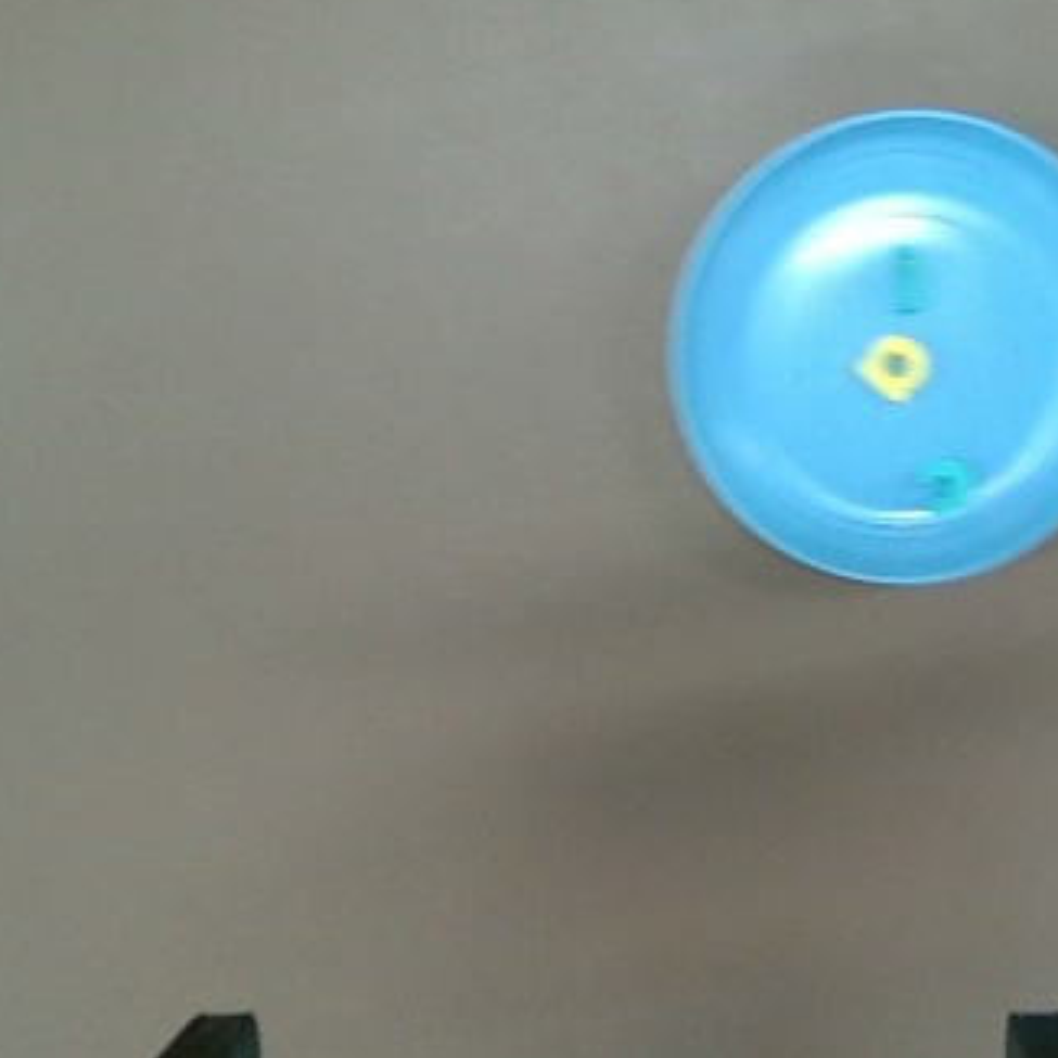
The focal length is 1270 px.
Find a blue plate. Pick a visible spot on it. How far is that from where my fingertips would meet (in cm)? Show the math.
Where the fingertips would meet: at (637, 1041), depth ≈ 16.4 cm
Blue plate: at (913, 307), depth ≈ 53.9 cm
Ahead = object depth - fingertip depth = 53.9 - 16.4 = 37.5 cm
Right of the fingertips ≈ 9.4 cm
Down from the fingertips ≈ -17.2 cm
Total distance = √(ahead² + right² + down²) = √(37.5² + 9.4² + (-17.2)²) = 42.3 cm
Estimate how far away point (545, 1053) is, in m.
0.624
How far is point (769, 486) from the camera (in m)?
0.551
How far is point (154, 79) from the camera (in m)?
0.529
